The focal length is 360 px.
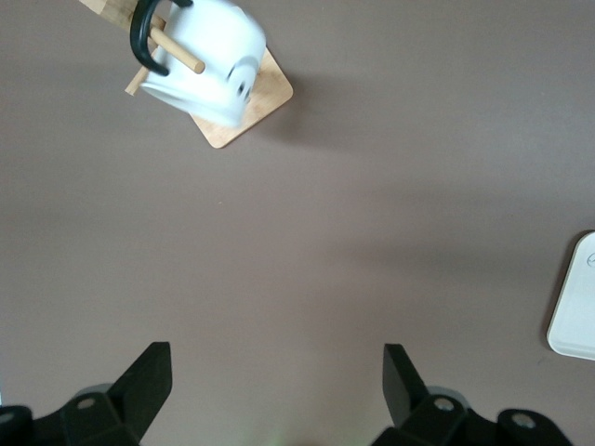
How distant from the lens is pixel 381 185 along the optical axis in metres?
0.59

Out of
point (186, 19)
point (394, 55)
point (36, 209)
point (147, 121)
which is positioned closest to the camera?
point (186, 19)

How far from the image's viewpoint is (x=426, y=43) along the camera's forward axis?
0.54 m

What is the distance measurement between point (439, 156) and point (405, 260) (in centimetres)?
17.9

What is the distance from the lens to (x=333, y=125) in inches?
22.68

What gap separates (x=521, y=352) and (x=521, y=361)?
0.02m

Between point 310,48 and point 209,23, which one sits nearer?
point 209,23

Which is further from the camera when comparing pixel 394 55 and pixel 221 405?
pixel 221 405

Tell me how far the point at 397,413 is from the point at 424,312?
540mm

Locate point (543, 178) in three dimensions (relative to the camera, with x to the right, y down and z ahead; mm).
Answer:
(386, -76, 567)

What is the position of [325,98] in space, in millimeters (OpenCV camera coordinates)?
(40, -203, 568)

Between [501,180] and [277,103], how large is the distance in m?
0.38

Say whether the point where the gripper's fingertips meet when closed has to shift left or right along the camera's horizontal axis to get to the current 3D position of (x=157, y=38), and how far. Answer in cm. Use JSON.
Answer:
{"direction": "left", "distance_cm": 9.5}

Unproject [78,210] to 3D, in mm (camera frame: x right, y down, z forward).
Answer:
(-398, -29, 641)

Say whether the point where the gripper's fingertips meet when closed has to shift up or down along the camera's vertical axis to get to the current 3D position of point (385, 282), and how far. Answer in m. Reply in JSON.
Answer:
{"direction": "down", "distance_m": 0.035}

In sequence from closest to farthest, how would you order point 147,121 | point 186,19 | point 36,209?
point 186,19
point 147,121
point 36,209

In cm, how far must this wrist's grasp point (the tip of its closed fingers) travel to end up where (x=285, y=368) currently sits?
54.9

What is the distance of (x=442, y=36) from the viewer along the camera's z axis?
53.6cm

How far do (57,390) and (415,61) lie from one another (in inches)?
35.75

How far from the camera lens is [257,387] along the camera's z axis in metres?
0.69

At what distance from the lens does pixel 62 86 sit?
59.8cm

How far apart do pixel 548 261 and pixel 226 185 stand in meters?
0.55

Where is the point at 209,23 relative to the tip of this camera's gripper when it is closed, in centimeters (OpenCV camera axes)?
(-6.4, -22.8, 12.7)

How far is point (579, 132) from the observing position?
54.8 centimetres

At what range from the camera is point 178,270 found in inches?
25.59

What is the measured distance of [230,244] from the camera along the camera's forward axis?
632 millimetres

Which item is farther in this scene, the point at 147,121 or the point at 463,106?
the point at 147,121
